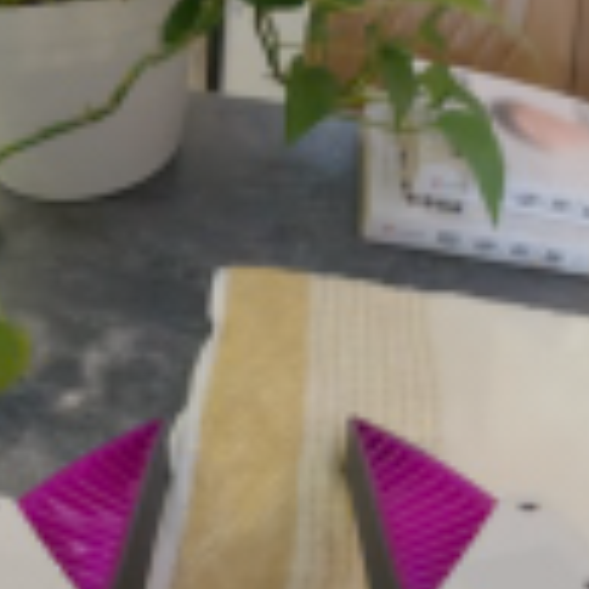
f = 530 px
What distance is the spot at (343, 373) from the camera at?
approximately 9.0 inches
For this image, determine the depth of the spot at (9, 470).
approximately 7.5 inches
depth of the spot at (251, 154)
approximately 13.8 inches
I need to know which of the spot at (81, 513) and the spot at (361, 191) is farther from the camera.
the spot at (361, 191)
Which is farther from the spot the photo was taken from, the spot at (209, 130) or the spot at (585, 191)?
the spot at (209, 130)
